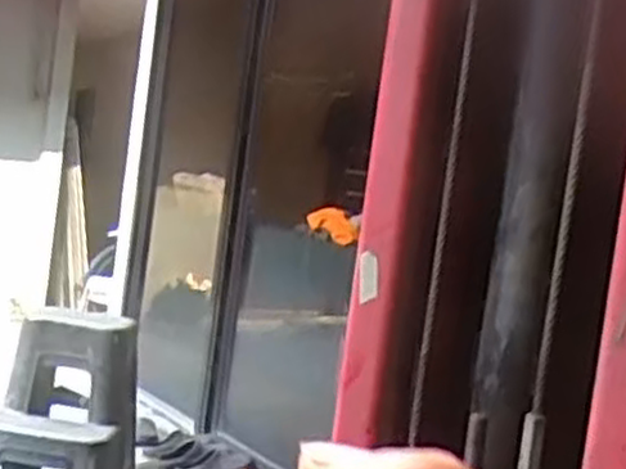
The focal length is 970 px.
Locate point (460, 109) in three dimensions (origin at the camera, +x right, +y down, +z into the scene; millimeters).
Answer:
(126, -107, 847)

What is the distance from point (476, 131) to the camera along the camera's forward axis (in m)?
0.871

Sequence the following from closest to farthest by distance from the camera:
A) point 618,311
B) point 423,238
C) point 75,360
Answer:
point 618,311 → point 423,238 → point 75,360

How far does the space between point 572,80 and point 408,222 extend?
0.182 m

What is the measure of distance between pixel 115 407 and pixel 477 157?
2038 mm

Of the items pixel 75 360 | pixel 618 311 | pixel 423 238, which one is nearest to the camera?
pixel 618 311

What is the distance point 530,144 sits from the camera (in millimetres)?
833

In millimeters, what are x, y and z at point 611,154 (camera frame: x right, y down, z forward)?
(239, -64, 800)

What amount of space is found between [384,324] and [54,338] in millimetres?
1919

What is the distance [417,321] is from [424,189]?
12.1 centimetres

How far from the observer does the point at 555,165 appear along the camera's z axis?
830 mm

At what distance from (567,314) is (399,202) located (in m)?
0.168

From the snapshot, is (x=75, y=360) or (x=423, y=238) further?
(x=75, y=360)

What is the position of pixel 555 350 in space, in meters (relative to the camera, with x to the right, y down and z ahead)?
(0.197, 0.095, 0.805)

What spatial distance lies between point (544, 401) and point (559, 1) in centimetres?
32.4

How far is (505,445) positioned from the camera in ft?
2.666

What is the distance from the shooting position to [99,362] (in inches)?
103.80

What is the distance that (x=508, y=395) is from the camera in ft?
2.714

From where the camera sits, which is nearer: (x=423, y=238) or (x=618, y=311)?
(x=618, y=311)

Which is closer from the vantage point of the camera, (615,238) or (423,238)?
(615,238)

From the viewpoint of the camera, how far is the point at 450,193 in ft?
2.818

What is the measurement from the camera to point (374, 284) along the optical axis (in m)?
0.871

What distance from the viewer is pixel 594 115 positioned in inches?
31.36
